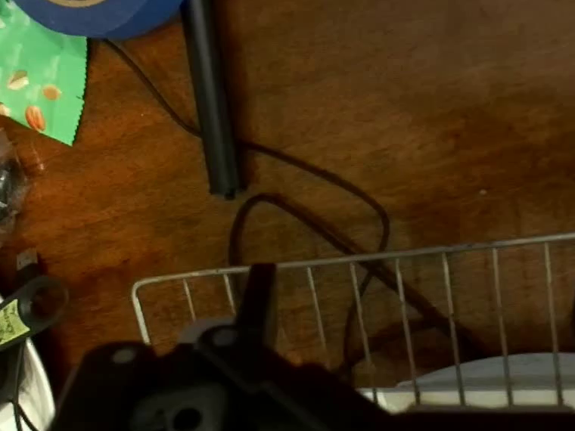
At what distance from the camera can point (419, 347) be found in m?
0.297

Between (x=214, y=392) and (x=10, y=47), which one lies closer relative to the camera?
(x=214, y=392)

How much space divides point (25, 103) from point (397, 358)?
0.250 metres

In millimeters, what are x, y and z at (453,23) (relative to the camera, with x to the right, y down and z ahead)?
(80, -92, 263)

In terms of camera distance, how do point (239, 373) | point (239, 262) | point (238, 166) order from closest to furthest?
1. point (239, 373)
2. point (238, 166)
3. point (239, 262)

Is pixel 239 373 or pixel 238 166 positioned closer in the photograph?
pixel 239 373

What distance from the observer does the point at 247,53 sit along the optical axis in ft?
0.959

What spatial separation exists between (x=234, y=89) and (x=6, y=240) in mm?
174

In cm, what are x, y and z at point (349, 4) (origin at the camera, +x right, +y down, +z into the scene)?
(3.1, -10.4, 27.5)

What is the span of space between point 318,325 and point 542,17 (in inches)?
7.58

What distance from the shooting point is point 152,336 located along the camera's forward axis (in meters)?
0.339

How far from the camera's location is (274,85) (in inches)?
11.48

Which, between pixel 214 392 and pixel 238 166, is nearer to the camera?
pixel 214 392

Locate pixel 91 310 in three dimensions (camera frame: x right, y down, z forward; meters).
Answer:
(-0.119, 0.058, 0.346)

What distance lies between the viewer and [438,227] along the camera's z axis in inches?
11.16

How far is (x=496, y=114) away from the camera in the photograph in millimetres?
266

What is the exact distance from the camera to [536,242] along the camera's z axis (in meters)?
0.271

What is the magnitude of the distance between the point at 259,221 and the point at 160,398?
20.1 centimetres

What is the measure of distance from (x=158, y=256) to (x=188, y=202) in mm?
39

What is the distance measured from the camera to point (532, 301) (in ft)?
0.909

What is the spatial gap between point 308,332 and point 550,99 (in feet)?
0.572

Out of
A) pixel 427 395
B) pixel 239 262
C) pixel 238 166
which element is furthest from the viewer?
pixel 239 262

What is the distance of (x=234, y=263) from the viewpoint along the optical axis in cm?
31.6
